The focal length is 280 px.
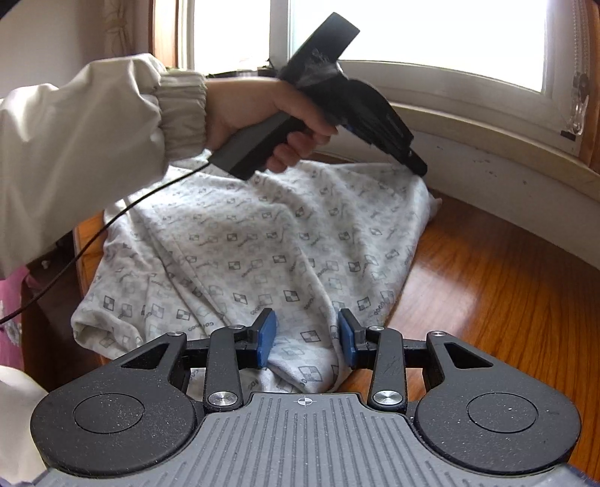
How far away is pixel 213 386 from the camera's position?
0.06 meters

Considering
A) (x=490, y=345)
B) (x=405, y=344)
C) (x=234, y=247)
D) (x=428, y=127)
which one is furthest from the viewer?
(x=428, y=127)

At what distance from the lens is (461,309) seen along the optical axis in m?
0.17

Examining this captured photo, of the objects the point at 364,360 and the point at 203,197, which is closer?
the point at 364,360

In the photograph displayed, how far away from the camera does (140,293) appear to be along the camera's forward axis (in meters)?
0.17

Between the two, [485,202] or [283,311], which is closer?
[283,311]

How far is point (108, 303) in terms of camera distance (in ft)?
0.51

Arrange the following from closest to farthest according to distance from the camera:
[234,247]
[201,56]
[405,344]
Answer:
[405,344] < [234,247] < [201,56]

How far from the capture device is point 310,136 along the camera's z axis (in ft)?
0.72

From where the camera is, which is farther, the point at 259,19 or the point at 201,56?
the point at 201,56

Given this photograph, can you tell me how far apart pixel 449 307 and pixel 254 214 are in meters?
0.18

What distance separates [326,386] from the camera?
118mm

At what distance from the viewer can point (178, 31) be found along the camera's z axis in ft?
2.58

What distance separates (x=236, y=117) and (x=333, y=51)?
0.10 m

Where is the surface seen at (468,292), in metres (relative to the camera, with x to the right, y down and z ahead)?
(0.121, 0.027, 0.181)

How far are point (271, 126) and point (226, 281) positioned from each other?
0.12m

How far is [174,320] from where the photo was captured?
15.2cm

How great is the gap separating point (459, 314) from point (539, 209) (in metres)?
0.23

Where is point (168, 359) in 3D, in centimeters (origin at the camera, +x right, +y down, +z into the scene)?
(-3.9, 2.9, 6.9)

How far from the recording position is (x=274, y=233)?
221 millimetres

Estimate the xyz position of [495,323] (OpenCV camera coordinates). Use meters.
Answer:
(0.130, 0.046, 0.155)

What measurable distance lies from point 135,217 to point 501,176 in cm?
42.5

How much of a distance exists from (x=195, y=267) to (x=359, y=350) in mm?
143
